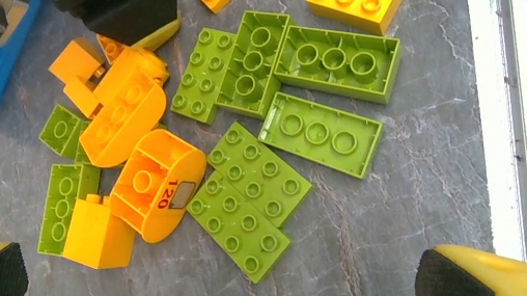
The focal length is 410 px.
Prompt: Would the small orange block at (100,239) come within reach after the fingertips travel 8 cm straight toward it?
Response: no

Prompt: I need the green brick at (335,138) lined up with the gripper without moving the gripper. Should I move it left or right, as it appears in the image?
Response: left

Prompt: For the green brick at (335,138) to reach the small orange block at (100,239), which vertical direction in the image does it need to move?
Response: down

